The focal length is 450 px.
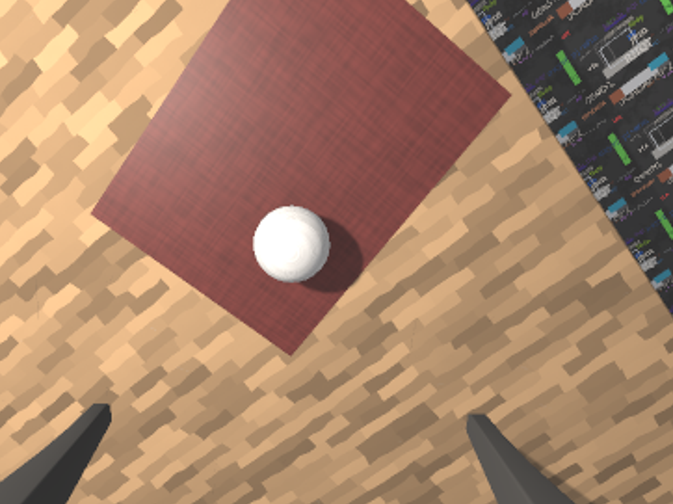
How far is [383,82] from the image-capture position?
33.6 cm

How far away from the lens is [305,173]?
0.348 metres

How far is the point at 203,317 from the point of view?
0.370m

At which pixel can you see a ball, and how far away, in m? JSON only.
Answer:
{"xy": [290, 244], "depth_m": 0.303}

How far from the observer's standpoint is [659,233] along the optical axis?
1.153 metres

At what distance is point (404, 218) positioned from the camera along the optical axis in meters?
0.362

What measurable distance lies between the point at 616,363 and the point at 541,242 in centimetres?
13.1

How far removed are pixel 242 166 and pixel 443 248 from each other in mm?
173

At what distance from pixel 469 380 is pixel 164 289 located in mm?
275

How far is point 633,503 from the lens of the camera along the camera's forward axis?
0.443 m

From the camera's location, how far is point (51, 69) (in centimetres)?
31.6

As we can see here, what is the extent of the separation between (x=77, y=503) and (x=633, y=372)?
0.523 metres

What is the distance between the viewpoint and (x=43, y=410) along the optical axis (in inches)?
14.98

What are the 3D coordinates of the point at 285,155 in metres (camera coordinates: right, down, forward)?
(-0.040, -0.075, 0.343)

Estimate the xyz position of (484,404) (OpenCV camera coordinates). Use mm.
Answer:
(130, 135, 407)
